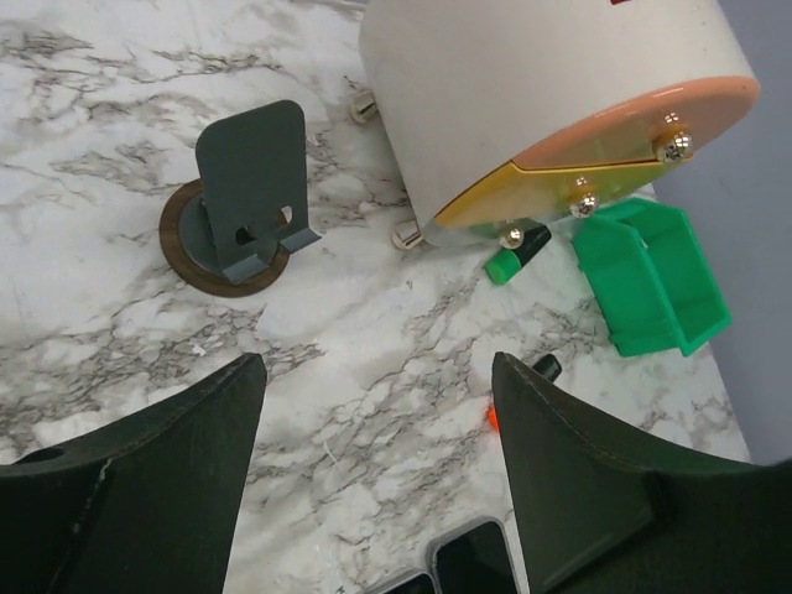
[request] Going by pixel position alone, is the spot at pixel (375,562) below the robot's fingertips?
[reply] yes
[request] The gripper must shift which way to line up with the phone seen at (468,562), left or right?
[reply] right
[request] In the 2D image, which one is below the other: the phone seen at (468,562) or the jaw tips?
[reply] the phone seen at (468,562)
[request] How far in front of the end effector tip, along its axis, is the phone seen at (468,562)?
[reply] 0.3 in
